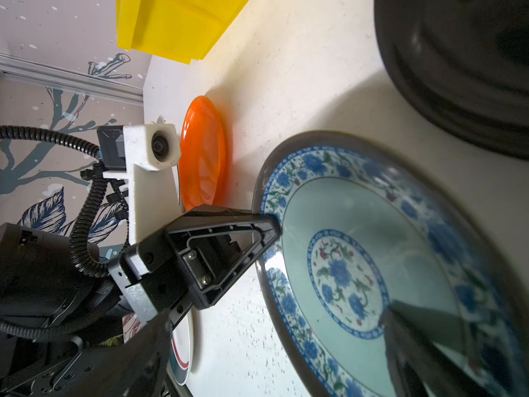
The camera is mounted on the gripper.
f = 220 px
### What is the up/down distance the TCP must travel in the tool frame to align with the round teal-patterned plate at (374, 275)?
up by 0.009 m

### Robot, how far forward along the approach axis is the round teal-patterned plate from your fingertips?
approximately 0.017 m

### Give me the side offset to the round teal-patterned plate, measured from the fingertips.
right by 0.045 m

